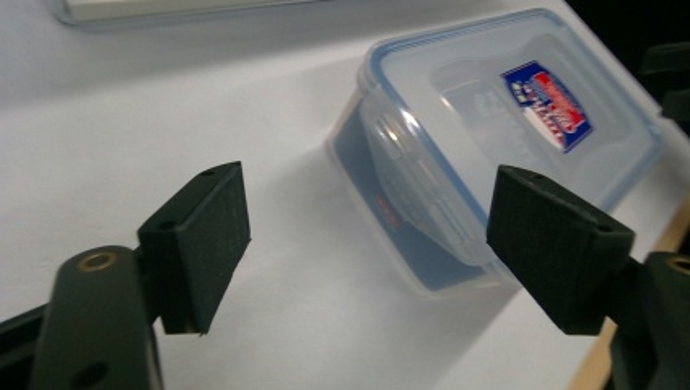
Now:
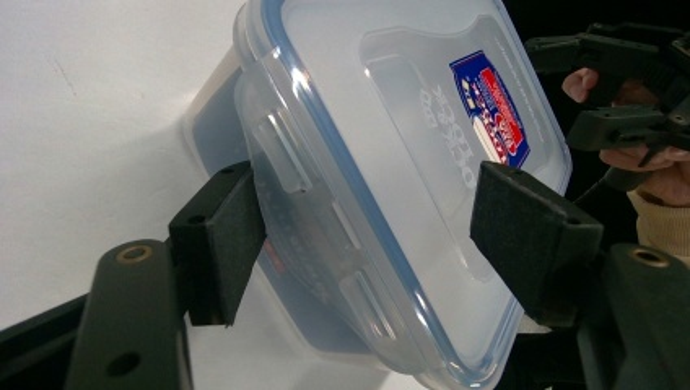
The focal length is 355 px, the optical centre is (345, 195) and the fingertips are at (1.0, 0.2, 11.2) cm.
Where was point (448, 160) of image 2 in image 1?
[500, 135]
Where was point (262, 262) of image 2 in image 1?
[381, 224]
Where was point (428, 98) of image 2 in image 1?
[482, 98]
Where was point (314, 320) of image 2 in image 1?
[423, 263]
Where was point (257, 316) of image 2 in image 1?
[377, 266]
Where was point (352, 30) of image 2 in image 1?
[424, 66]
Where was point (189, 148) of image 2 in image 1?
[334, 159]
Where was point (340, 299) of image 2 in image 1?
[435, 224]
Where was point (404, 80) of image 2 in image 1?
[463, 90]
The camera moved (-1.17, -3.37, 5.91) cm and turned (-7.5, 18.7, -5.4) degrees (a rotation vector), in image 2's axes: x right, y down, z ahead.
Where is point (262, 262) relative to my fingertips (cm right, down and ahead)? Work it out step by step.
Same point in image 1: (381, 224)
Lens distortion: small
Corrected for the turn = (381, 224) rotated by (7.5, -18.7, 5.4) degrees = (263, 175)
Shift in y = 175 - 262 = -87 px
Pixels from centre = 175 - 195 = -20 px
Depth = (focal length * move down - pixels from centre * move ahead) / shift = (355 * (-3.37) - (-20) * 5.91) / (-87) = (-1196.35 - (-118.2)) / (-87) = -1078.15 / (-87) = 12.4 cm
Right of the camera = (x - centre x) * depth / focal length = (262 - 345) * 12.4 / 355 = -2.9 cm
Down from the camera = (y - centre y) * depth / focal length = (262 - 195) * 12.4 / 355 = 2.3 cm
From the fingertips = (right, down, depth) - fingertips = (-2.9, 2.3, 12.4) - (1.0, 0.2, 11.2) = (-3.9, 2.1, 1.2) cm
Between the fingers? no
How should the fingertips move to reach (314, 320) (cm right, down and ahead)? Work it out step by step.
Same point in image 1: (423, 263)
Lens distortion: small
Corrected for the turn = (423, 263) rotated by (7.5, -18.7, 5.4) degrees = (301, 216)
Shift in y = 216 - 320 = -104 px
Pixels from centre = 216 - 195 = 21 px
Depth = (focal length * move down - pixels from centre * move ahead) / shift = (355 * (-3.37) - 21 * 5.91) / (-104) = (-1196.35 - 124.11) / (-104) = -1320.46 / (-104) = 12.7 cm
Right of the camera = (x - centre x) * depth / focal length = (314 - 345) * 12.7 / 355 = -1.1 cm
Down from the camera = (y - centre y) * depth / focal length = (320 - 195) * 12.7 / 355 = 4.5 cm
From the fingertips = (right, down, depth) - fingertips = (-1.1, 4.5, 12.7) - (1.0, 0.2, 11.2) = (-2.1, 4.3, 1.5) cm
Between the fingers? no
